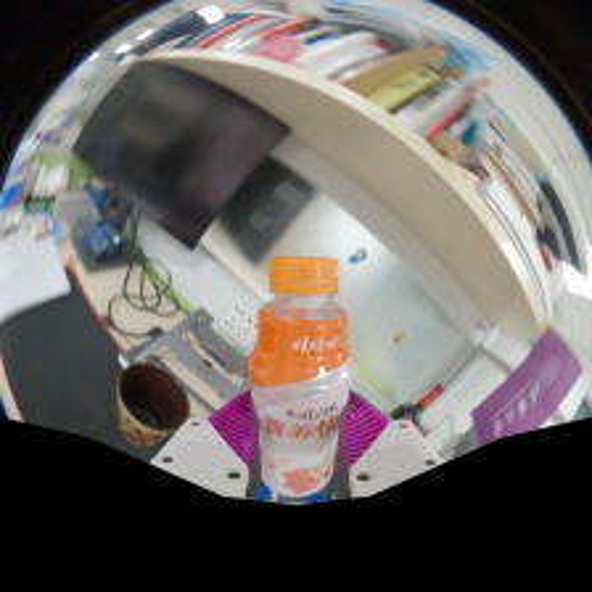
<question>Work out how far the spot at 477,268 is from the spot at 125,202. Answer in cm.</question>
<answer>71.1</answer>
<question>Work out how far the spot at 479,276 is from the spot at 199,218. Answer in cm.</question>
<answer>52.8</answer>
<question>Work out how far the spot at 455,318 is from the spot at 170,122. Answer in cm.</question>
<answer>75.8</answer>
